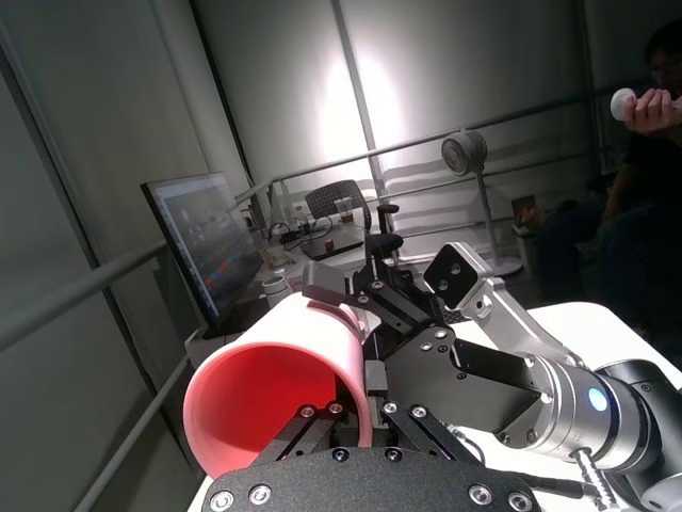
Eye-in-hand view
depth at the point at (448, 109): 2939 mm
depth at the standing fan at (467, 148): 2606 mm
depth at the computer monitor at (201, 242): 1073 mm
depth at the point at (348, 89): 2976 mm
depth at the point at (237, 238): 1388 mm
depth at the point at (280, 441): 135 mm
